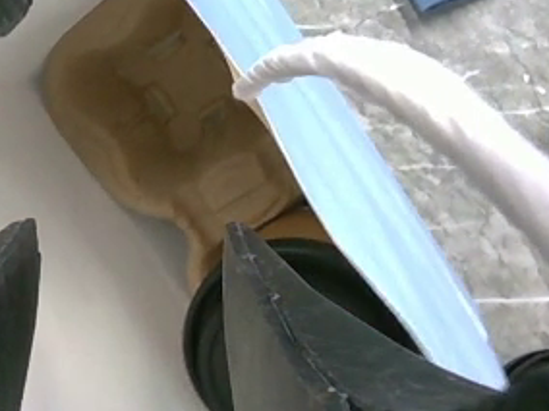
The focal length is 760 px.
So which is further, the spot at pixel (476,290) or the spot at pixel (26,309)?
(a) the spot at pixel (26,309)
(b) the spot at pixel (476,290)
b
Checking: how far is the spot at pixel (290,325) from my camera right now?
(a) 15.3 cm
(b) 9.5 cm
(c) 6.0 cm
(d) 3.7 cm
b
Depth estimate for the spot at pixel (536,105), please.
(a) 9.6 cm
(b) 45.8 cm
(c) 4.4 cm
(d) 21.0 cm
b
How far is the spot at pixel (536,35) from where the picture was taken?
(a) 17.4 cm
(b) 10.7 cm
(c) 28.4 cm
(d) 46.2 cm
d
